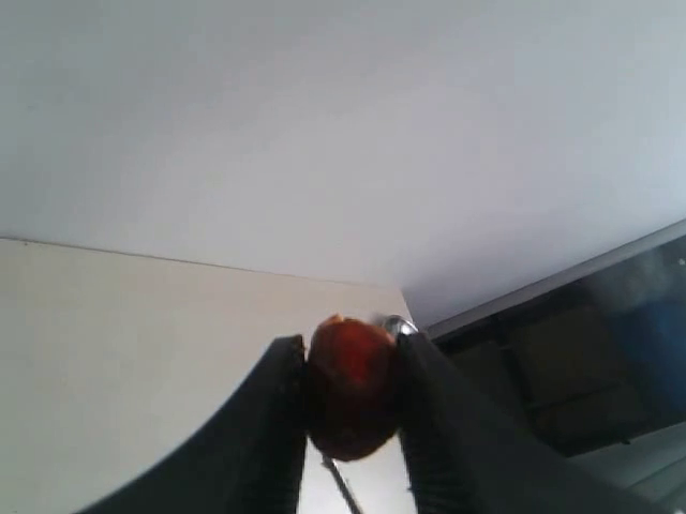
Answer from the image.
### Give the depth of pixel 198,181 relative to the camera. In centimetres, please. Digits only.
37.6

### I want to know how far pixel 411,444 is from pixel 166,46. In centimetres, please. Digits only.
22.2

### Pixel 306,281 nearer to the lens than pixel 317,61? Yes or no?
no

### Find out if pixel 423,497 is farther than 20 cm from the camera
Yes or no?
no

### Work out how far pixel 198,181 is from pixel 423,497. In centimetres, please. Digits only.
31.7

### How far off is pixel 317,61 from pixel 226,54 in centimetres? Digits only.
5.5

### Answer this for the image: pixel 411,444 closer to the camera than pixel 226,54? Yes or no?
yes

